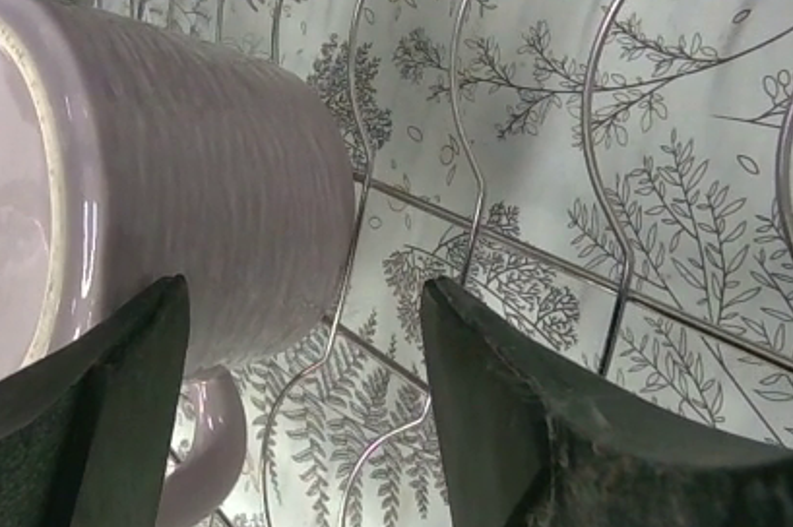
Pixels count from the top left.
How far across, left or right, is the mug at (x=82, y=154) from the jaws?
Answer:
left by 0.040 metres
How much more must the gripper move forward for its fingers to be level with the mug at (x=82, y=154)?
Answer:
roughly 0.012 metres
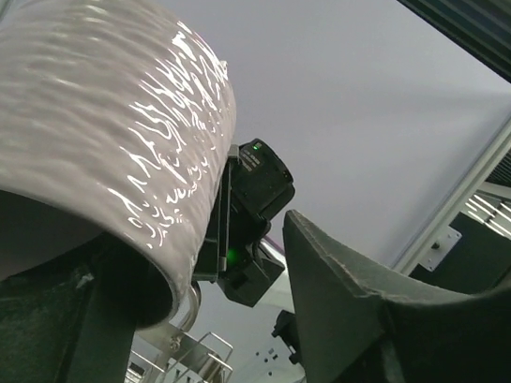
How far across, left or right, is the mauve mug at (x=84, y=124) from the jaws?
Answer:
left by 0.029 metres
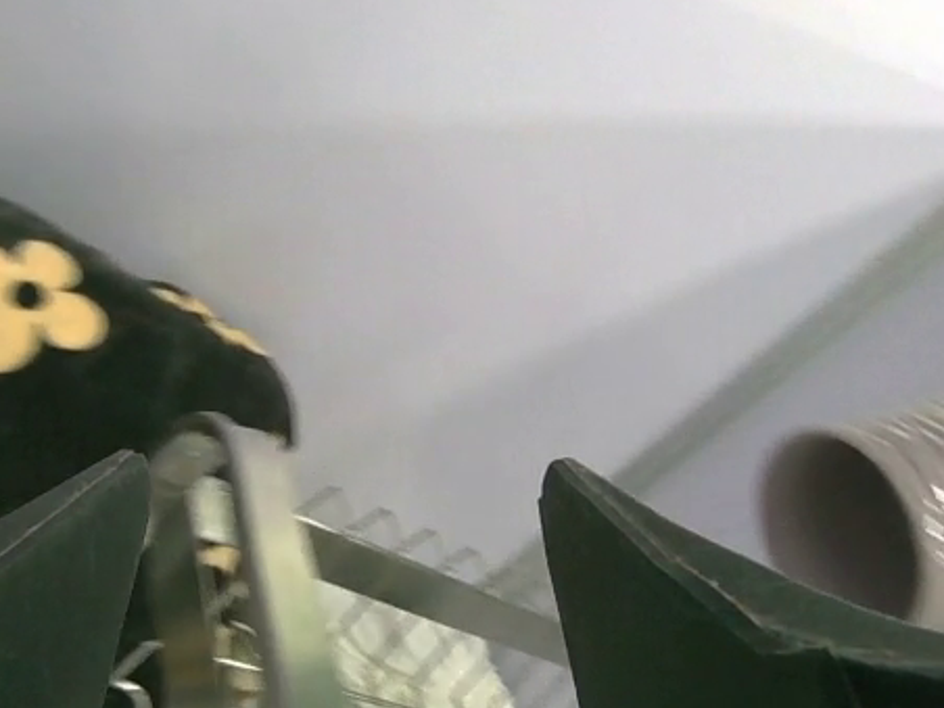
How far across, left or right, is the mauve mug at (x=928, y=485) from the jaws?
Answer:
right by 0.208 metres
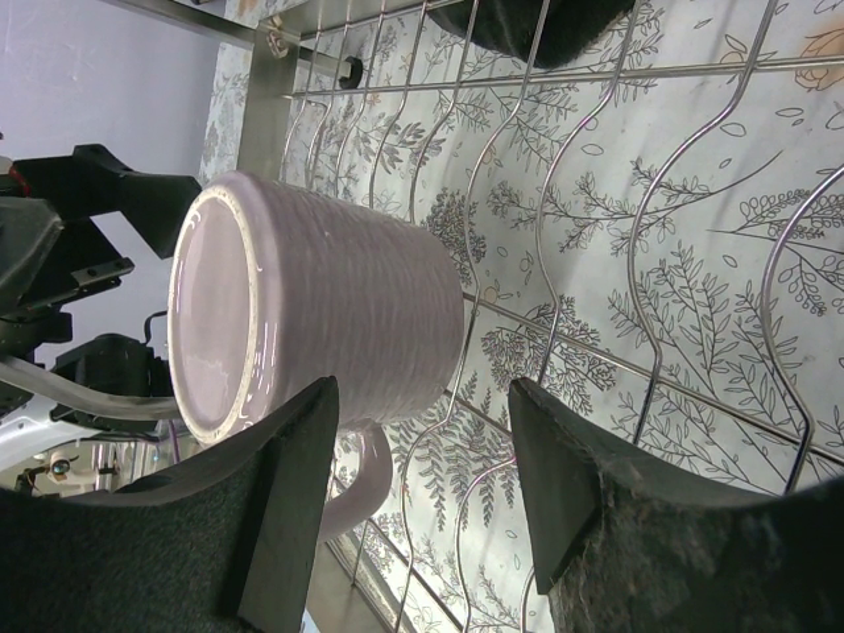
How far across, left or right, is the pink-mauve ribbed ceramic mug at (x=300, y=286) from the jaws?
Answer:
left by 0.036 metres
